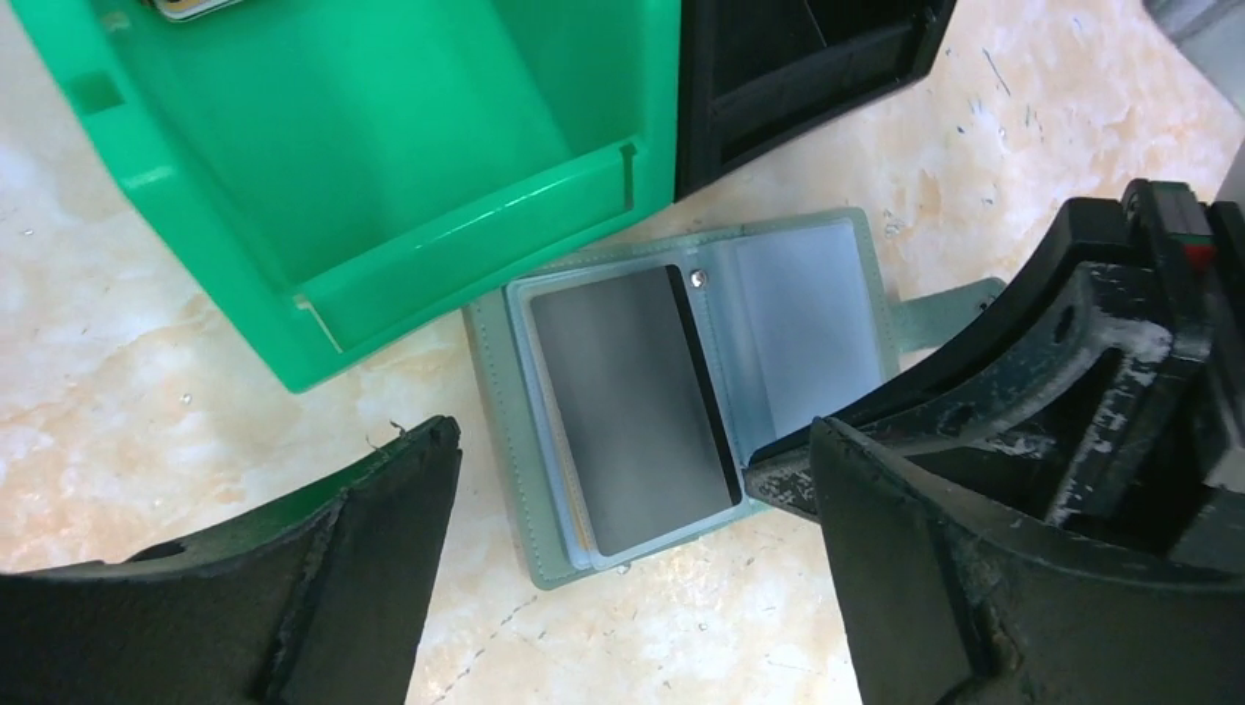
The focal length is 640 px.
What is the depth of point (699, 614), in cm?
22.4
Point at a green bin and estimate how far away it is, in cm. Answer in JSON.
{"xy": [369, 150], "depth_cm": 19.2}
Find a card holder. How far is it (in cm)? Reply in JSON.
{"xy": [659, 348], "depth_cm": 21.5}
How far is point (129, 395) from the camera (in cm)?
17.0
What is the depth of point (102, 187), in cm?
17.1
